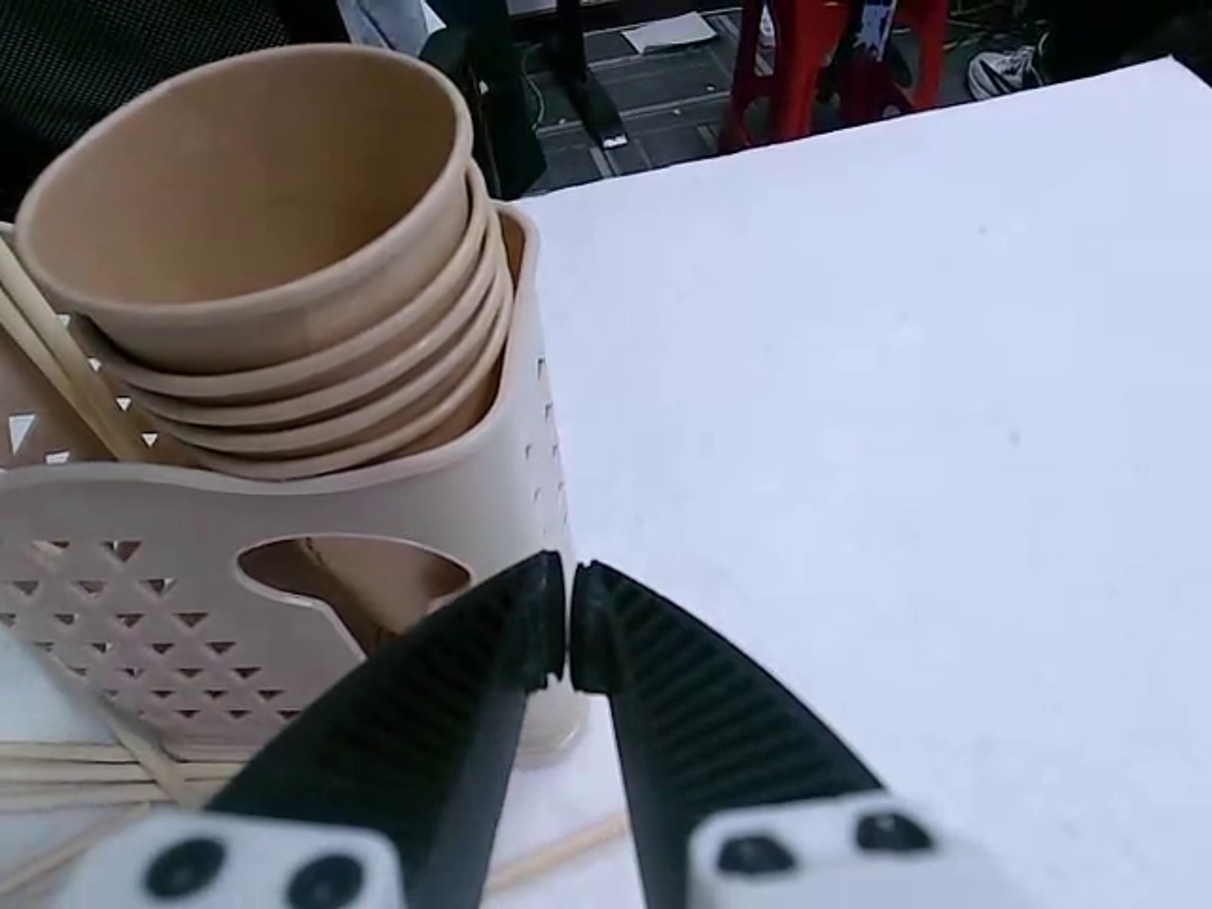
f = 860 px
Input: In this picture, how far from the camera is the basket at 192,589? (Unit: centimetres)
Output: 19.1 centimetres.
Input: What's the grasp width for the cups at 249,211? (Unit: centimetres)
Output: 7.0 centimetres.
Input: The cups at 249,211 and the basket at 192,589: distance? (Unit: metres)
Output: 0.083 metres.
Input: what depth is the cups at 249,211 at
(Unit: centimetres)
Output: 17.3 centimetres.
